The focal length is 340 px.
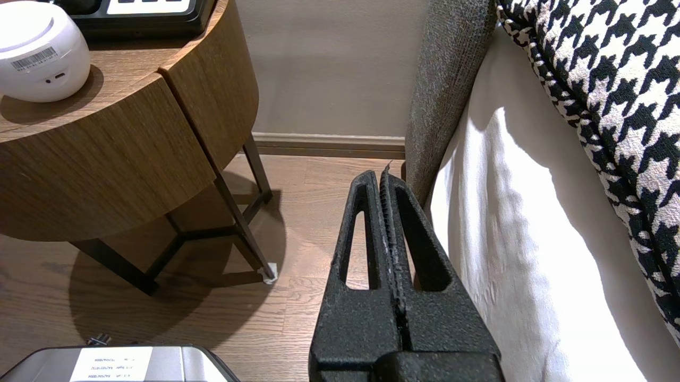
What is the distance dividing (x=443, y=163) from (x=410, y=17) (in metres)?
0.291

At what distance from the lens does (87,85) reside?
305 mm

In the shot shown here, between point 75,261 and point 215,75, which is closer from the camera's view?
point 215,75

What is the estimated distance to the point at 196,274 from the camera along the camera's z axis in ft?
2.874

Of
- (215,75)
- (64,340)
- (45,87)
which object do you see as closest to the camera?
(45,87)

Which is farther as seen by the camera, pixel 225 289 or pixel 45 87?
pixel 225 289

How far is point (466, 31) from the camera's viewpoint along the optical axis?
1.097 feet

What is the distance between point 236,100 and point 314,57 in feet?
1.197

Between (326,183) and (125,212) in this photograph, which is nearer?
(125,212)

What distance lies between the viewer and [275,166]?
1.086 meters

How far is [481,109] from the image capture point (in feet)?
1.246

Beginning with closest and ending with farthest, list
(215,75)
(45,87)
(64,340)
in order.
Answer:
1. (45,87)
2. (215,75)
3. (64,340)

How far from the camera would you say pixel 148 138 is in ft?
1.086

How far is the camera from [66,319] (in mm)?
818

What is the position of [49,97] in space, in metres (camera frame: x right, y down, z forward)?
(-0.242, -0.079, 0.282)

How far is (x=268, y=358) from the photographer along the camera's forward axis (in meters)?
0.761

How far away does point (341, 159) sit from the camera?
3.496 feet

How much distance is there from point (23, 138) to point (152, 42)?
0.455 ft

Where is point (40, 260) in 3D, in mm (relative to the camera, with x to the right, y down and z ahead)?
(-800, 181, 905)

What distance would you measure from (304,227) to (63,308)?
0.617 metres

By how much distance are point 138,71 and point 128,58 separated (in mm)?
24

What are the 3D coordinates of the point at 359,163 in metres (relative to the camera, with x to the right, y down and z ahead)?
(0.056, -0.089, 1.038)

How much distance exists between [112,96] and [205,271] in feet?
2.192
